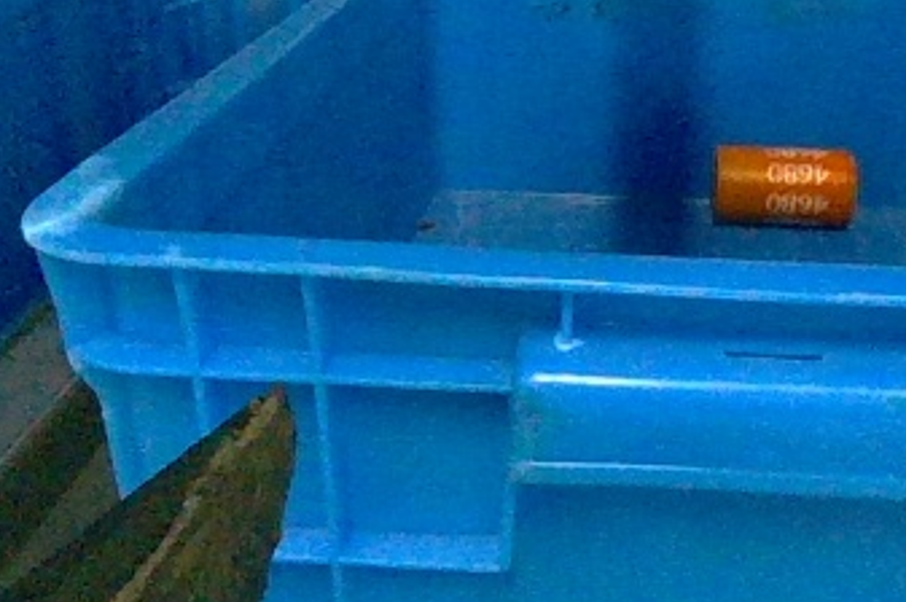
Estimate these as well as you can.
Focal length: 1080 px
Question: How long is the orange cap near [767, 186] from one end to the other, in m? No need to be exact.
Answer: Roughly 0.08 m.

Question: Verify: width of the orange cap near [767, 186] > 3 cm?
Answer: Yes.

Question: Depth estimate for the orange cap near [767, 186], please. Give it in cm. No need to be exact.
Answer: It's roughly 60 cm from the lens.

